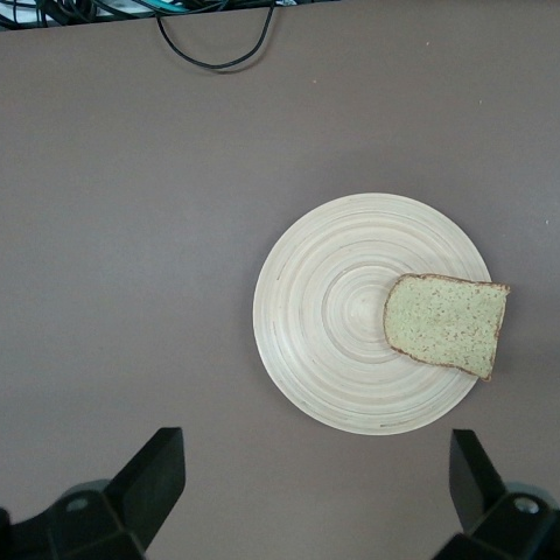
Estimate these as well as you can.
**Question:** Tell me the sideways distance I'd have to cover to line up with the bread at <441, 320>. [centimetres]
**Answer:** Roughly 12.6 centimetres to the right for the bread at <441, 320>.

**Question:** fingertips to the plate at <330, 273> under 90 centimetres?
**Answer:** yes

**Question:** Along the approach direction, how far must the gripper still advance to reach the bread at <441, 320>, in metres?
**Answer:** Roughly 0.384 metres ahead of the tips.

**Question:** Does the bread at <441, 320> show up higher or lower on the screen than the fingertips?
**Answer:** The bread at <441, 320> is higher in the camera image.

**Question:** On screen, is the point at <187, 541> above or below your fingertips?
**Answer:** The point at <187, 541> appears below the fingertips in the camera image.

